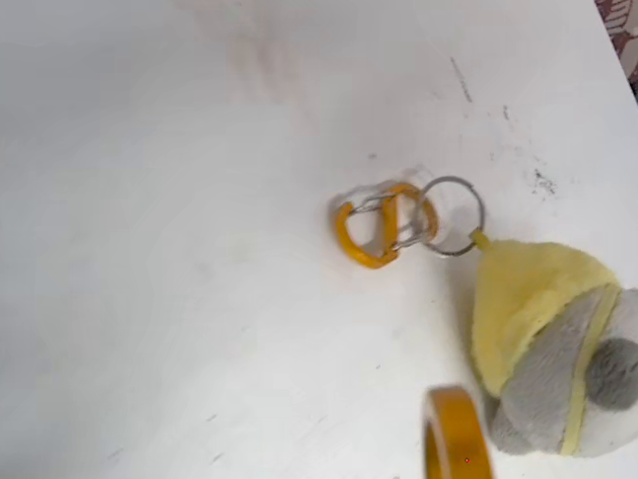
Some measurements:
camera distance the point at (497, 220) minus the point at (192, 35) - 7.4 centimeters.
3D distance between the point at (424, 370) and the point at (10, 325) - 12.5 centimeters.
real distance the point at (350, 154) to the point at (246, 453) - 10.6 centimeters.
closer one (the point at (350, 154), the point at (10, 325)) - The point at (10, 325).
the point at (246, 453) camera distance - 17.6 centimeters.
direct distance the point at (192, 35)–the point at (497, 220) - 14.4 centimeters.
